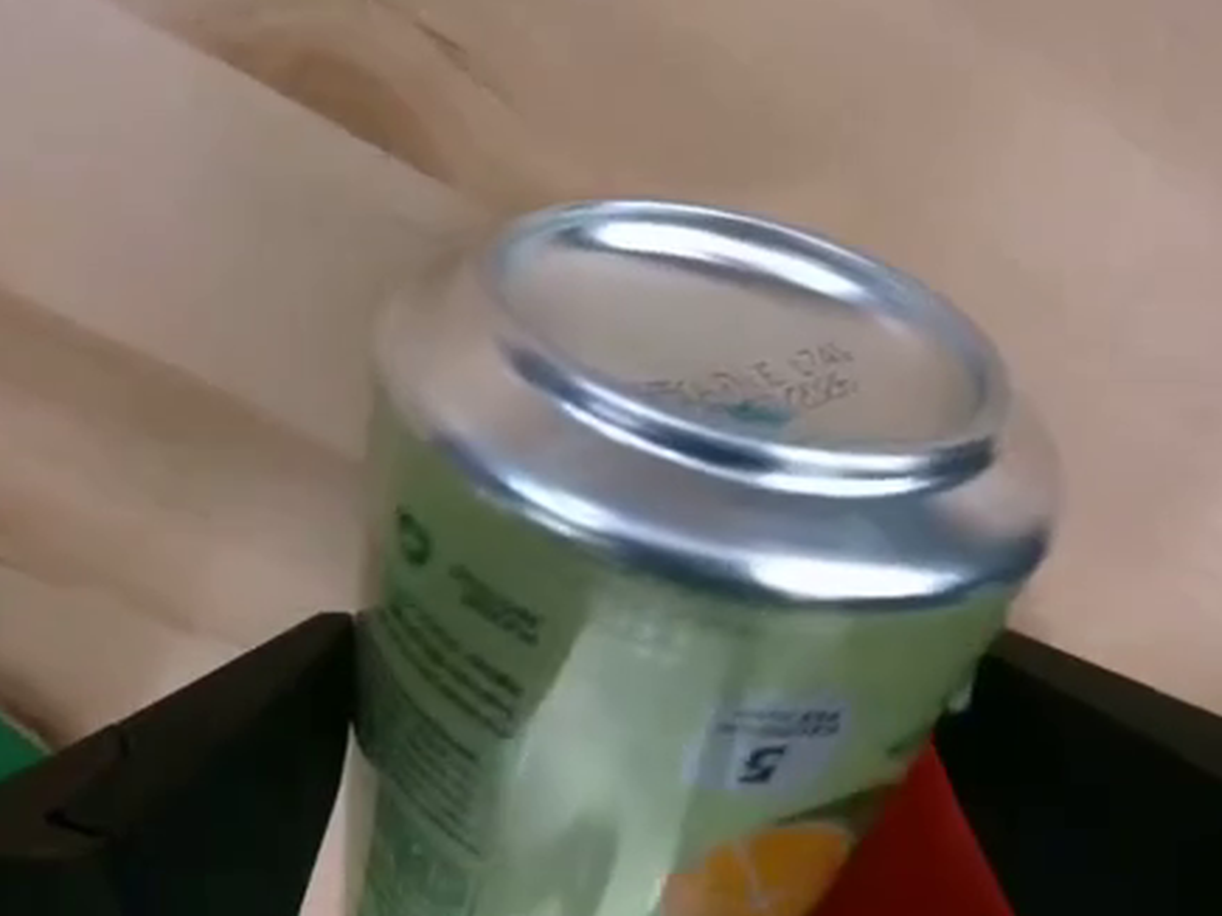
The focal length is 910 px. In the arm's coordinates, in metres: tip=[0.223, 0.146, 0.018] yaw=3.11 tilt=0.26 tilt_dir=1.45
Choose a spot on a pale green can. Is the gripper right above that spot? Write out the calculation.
Pale green can: pixel (653, 622)
Going straight down, the gripper lands at: (651, 641)
Gap right in the image ~ -0.002 m
Gap up in the image ~ 0.023 m
Image right, in the arm's axes = (cos(yaw), sin(yaw)) = (cos(3.11), sin(3.11)) = (-1.000, 0.032)
Image up, in the arm's axes = (-sin(yaw), cos(yaw)) = (-0.032, -1.000)
Move = gap right * image right + gap up * image up = -0.002 * (-1.000, 0.032) + 0.023 * (-0.032, -1.000) = (0.001, -0.023) m
Target = tip + move = (0.223, 0.146) + (0.001, -0.023) = (0.224, 0.123) m
Length of the move = sqrt(0.001**2 + (-0.023)**2) = 0.023 m
Lined up (within 0.02 m)? 0.023 >= 0.02, so no
